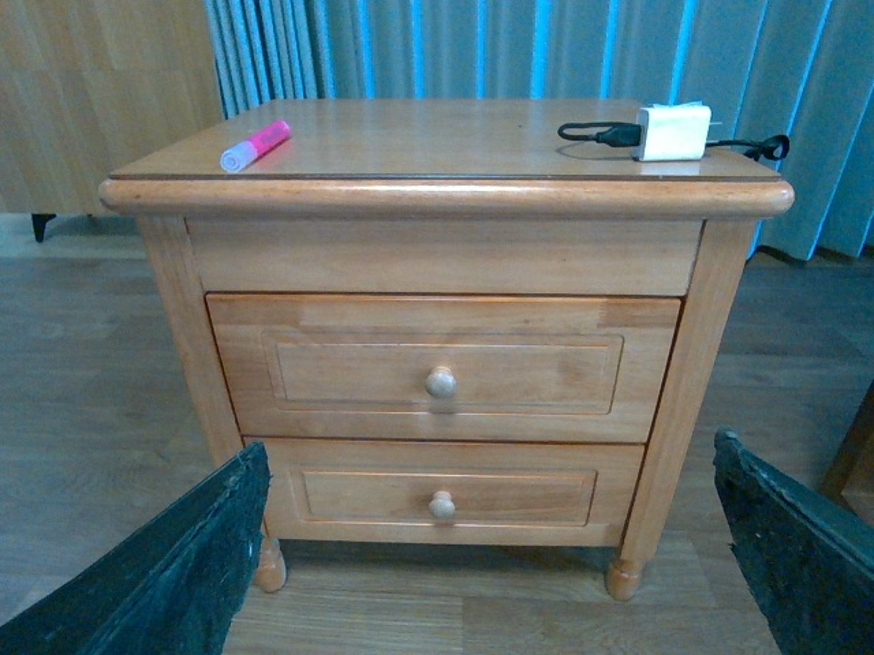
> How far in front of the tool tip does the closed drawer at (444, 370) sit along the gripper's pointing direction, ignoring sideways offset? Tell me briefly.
Roughly 30.2 centimetres.
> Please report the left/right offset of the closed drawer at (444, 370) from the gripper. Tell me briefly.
0.4 centimetres to the left, approximately.
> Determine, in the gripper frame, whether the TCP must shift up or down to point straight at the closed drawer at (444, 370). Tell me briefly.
It's down in the gripper's frame.
